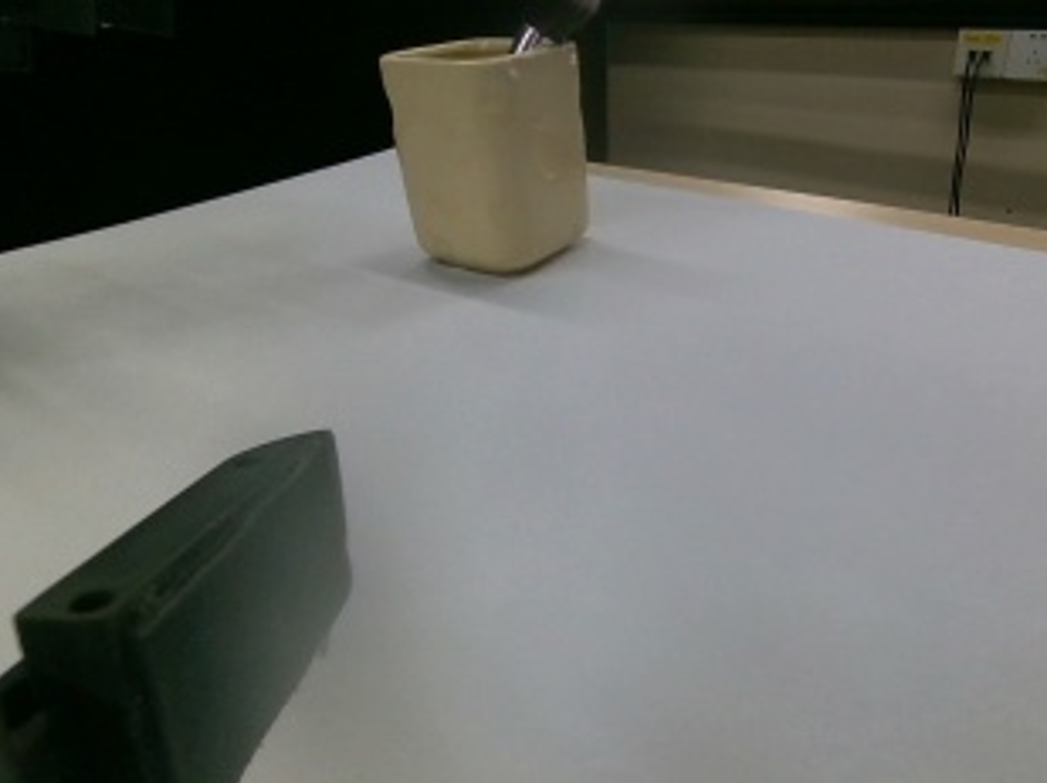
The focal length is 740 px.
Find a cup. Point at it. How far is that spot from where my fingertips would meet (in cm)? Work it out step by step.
Where the fingertips would meet: at (693, 448), depth ≈ 11.2 cm
Cup: at (482, 161), depth ≈ 36.1 cm
Forward = object depth - fingertip depth = 36.1 - 11.2 = 24.9 cm
Right of the fingertips ≈ -8.4 cm
Down from the fingertips ≈ -12.6 cm
Distance = √(forward² + right² + down²) = √(24.9² + (-8.4)² + (-12.6)²) = 29.1 cm
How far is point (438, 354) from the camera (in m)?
0.326
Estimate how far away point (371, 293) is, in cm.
39.0
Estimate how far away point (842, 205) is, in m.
0.537
